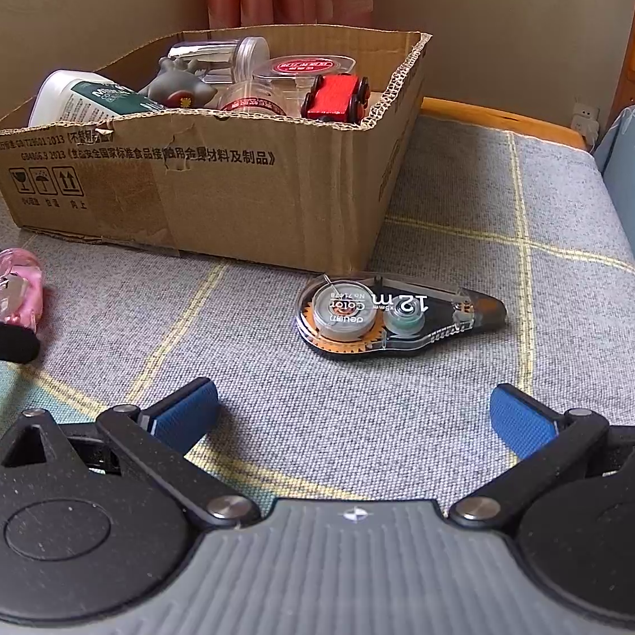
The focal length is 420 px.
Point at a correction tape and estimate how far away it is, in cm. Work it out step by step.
Pixel: (361, 311)
Edges: (296, 316), (505, 308)
Span in the image = √((505 - 296)² + (316 - 308)²) = 209 px
Actual span ≈ 8.9 cm
Depth = focal length × actual span / span in the image = 420 × 8.9 / 209 = 17.9 cm
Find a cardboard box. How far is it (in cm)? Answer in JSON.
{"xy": [285, 191], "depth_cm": 16.4}
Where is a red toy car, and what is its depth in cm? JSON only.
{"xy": [339, 97], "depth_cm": 20.0}
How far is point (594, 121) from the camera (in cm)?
108.2
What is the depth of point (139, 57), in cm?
30.3
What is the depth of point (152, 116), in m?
0.148
